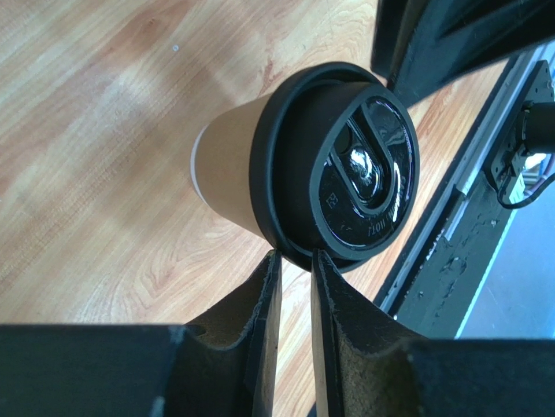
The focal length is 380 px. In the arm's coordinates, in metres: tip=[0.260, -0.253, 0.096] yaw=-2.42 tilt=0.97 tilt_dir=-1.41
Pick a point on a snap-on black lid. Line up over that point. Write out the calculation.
Snap-on black lid: pixel (335, 151)
Where the gripper would land: (201, 230)
Offset right in the picture ≈ 0.005 m
Offset up in the picture ≈ 0.042 m
Picture right, in the arm's axes = (cos(yaw), sin(yaw)) = (cos(-2.42), sin(-2.42)) = (-0.751, -0.661)
Picture up, in the arm's axes = (-sin(yaw), cos(yaw)) = (0.661, -0.751)
Move = offset right × picture right + offset up × picture up = 0.005 × (-0.751, -0.661) + 0.042 × (0.661, -0.751) = (0.024, -0.035) m
Target = tip + move = (0.260, -0.253) + (0.024, -0.035) = (0.284, -0.288) m
Distance to move = √(0.024² + (-0.035)²) = 0.042 m
Lined up already (within 0.02 m)? 0.042 ≥ 0.02, so no
